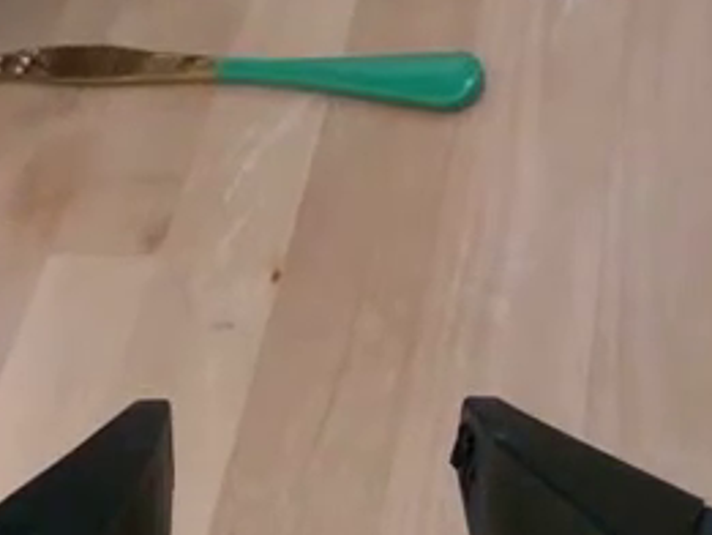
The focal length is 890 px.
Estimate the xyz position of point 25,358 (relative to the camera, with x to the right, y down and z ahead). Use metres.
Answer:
(-0.113, 0.031, 0.290)

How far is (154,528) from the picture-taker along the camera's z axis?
0.088 metres

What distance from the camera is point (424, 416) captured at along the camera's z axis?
0.243 meters

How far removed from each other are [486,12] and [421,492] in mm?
170

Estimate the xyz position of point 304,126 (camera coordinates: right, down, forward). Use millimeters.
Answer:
(-19, -49, 310)

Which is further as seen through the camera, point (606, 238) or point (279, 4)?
point (279, 4)

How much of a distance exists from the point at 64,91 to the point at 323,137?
0.411 feet

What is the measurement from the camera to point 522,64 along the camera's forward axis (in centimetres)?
29.8

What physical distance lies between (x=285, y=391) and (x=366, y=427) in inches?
1.08

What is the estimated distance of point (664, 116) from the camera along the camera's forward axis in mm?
273

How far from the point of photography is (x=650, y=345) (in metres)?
0.238

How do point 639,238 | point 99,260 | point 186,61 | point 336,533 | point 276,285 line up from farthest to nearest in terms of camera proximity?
1. point 186,61
2. point 99,260
3. point 276,285
4. point 639,238
5. point 336,533

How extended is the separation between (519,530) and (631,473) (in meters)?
0.012

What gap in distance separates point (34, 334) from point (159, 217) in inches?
2.36

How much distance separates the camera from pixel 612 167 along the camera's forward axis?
269 mm

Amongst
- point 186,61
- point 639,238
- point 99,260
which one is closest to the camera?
point 639,238

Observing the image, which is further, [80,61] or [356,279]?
[80,61]

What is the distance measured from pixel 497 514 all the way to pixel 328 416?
0.520 ft

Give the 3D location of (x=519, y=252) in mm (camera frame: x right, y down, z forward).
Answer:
(46, -4, 262)

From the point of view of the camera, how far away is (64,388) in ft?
0.917

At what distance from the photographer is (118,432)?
9.2 cm

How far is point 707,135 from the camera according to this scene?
0.872ft
